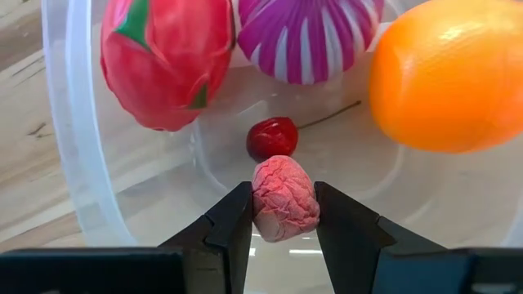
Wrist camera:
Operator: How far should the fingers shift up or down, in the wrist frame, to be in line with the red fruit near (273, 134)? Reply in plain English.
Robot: Viewed through the wrist-mounted camera, the red fruit near (273, 134) is displaced vertically from the gripper's boresight by 0.9 inches up.
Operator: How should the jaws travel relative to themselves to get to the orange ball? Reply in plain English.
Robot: Expressed in the hand's own frame, the displacement to the orange ball is 1.8 inches to the right, 2.0 inches up and 0.5 inches back.
